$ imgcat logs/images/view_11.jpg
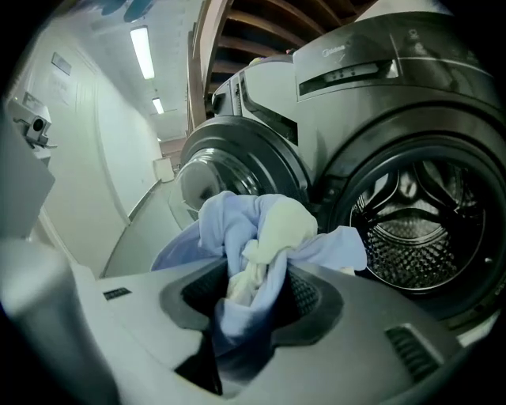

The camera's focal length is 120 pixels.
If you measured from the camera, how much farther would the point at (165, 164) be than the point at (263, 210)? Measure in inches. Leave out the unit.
123.7
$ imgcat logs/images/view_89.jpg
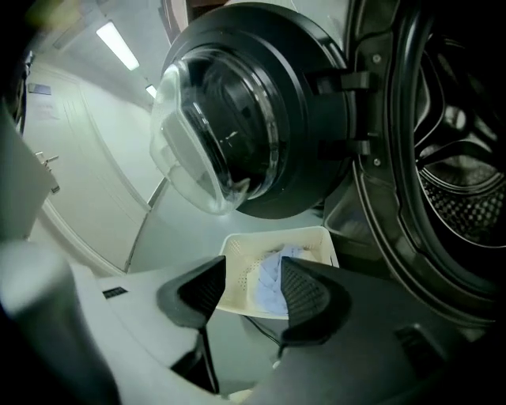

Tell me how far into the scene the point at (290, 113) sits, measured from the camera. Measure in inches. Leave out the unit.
4.7
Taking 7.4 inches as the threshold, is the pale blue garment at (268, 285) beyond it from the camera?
yes
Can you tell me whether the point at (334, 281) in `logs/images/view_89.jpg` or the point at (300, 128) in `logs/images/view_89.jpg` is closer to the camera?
point at (334, 281) in `logs/images/view_89.jpg`
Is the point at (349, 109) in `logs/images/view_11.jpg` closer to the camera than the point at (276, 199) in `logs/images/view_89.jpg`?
yes
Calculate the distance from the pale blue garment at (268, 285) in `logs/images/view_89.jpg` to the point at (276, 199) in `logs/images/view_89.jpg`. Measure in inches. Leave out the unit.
11.9
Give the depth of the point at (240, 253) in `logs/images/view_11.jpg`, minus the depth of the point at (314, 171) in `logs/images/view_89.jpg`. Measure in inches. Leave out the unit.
-2.7
